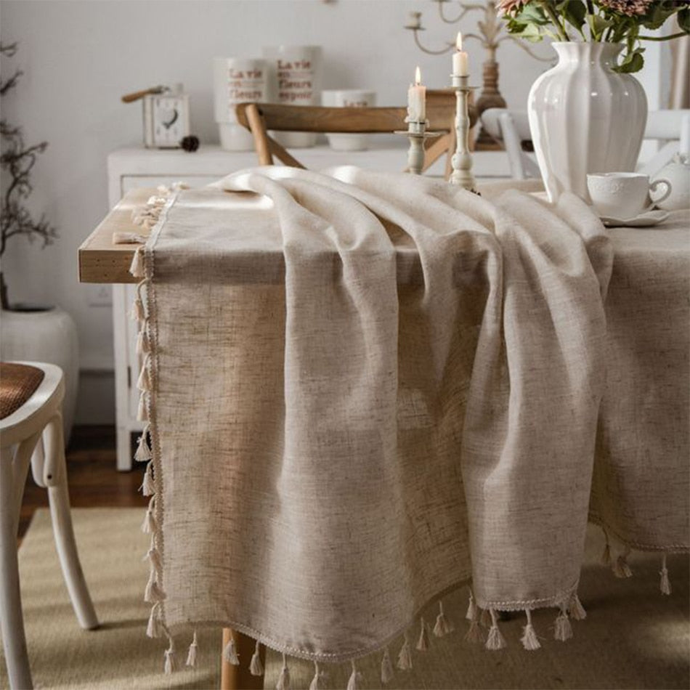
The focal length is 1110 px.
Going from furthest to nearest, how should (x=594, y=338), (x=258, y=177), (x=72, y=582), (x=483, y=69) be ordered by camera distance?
1. (x=483, y=69)
2. (x=72, y=582)
3. (x=258, y=177)
4. (x=594, y=338)

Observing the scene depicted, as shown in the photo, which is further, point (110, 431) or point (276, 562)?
point (110, 431)

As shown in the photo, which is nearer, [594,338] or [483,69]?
[594,338]

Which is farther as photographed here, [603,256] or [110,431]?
[110,431]

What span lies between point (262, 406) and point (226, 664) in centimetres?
45

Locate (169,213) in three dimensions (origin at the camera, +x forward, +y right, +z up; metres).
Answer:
(1.51, -0.24, 0.18)

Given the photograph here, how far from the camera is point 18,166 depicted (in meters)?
3.27

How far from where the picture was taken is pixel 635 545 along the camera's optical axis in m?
1.42

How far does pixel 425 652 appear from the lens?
1.99 metres

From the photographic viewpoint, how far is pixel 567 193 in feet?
5.20

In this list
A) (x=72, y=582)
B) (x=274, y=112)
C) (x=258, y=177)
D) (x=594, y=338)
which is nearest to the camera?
(x=594, y=338)

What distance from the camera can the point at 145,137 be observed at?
310 cm

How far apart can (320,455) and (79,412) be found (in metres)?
2.28

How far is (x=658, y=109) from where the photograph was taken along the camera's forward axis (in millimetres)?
3307

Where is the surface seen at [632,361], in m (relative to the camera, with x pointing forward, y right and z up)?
(1.40, 0.36, -0.02)

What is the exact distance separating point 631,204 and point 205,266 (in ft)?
2.22

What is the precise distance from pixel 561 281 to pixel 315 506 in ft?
1.26

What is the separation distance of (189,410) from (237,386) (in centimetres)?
6

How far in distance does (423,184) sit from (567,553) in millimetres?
524

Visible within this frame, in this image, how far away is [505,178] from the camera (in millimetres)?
2975

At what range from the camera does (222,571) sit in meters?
1.38

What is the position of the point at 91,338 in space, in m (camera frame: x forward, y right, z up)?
(3.41, -0.77, 0.02)

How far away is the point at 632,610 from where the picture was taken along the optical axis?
2176mm
